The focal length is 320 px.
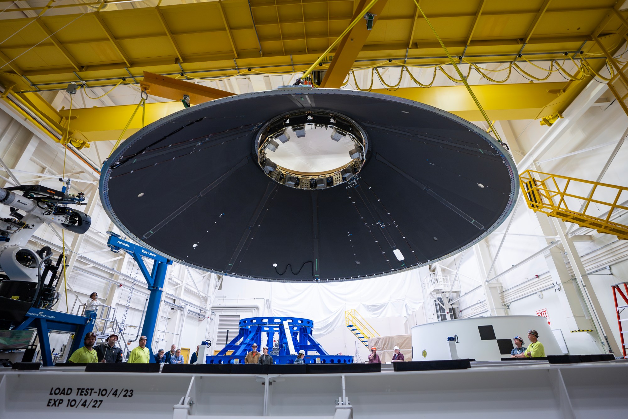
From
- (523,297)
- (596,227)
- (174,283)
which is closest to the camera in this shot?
(596,227)

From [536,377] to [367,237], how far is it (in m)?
1.51

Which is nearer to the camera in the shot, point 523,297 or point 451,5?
point 451,5

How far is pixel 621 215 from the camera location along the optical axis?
951 centimetres

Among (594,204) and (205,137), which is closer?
(205,137)

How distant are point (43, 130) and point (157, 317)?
22.1 ft

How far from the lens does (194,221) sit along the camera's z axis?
2637 mm

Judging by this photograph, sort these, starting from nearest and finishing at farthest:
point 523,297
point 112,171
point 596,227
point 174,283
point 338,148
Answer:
point 112,171 → point 338,148 → point 596,227 → point 523,297 → point 174,283

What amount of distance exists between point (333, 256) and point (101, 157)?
49.8 ft

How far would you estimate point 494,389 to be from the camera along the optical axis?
2038 millimetres

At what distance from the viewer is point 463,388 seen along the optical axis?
206 cm

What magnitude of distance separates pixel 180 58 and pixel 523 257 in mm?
15490

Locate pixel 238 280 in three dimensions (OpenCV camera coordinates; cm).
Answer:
(-571, 535, 2443)

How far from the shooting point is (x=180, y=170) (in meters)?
2.39

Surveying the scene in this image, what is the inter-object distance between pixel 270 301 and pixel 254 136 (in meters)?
22.5

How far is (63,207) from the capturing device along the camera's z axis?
7312 millimetres

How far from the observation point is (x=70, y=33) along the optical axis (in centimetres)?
669

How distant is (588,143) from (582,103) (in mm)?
3175

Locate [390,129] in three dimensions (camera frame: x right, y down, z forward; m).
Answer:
(0.55, -0.58, 2.35)

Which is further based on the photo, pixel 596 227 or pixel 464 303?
pixel 464 303

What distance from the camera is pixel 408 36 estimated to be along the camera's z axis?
6.93m

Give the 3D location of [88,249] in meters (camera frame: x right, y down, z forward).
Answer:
(-10.08, 1.79, 14.53)

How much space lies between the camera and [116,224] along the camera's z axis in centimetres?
231
